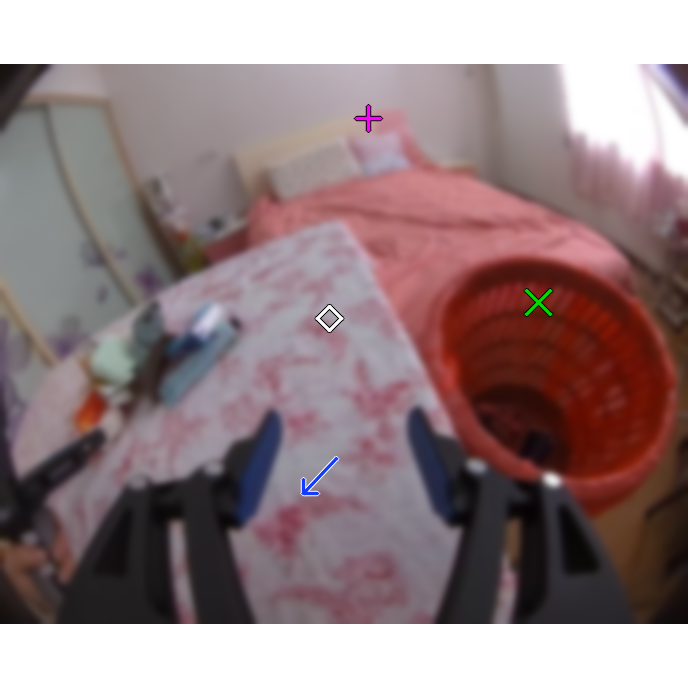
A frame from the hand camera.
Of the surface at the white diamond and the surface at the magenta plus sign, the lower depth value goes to the surface at the white diamond.
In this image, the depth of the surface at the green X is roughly 11.1in.
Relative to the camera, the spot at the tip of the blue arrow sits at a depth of 5.7in.
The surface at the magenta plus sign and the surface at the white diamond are 90.9in apart.
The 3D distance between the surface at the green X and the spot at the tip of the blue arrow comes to 13.3in.
